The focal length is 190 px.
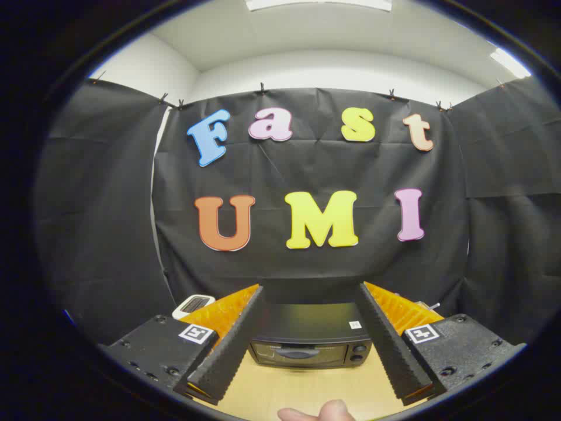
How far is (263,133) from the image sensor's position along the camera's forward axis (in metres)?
0.91

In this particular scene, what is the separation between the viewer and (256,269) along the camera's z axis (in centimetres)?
87.2

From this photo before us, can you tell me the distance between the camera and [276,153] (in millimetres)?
902

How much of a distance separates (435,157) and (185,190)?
1429 mm

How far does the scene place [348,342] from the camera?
33.9 cm

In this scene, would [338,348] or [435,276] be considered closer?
[338,348]

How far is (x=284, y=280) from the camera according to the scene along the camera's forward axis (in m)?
0.86

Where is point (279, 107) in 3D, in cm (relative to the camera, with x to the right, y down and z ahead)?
(-3.3, -65.9, 91.2)

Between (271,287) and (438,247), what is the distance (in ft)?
3.13

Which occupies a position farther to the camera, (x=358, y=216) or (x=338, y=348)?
(x=358, y=216)

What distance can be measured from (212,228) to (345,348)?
2.668ft

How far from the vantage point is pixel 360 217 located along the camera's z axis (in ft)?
2.79

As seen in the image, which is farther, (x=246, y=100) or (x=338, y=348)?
(x=246, y=100)

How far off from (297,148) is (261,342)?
36.21 inches

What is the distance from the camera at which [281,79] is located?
0.93 meters

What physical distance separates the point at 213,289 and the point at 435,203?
1320mm

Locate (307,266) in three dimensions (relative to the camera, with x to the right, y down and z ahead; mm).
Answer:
(120, 306, 859)

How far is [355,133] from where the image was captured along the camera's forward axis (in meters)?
0.85

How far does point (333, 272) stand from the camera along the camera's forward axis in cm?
83.9

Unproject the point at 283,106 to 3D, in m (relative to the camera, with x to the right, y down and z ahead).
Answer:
(-0.011, -0.669, 0.911)

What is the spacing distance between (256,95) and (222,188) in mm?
682
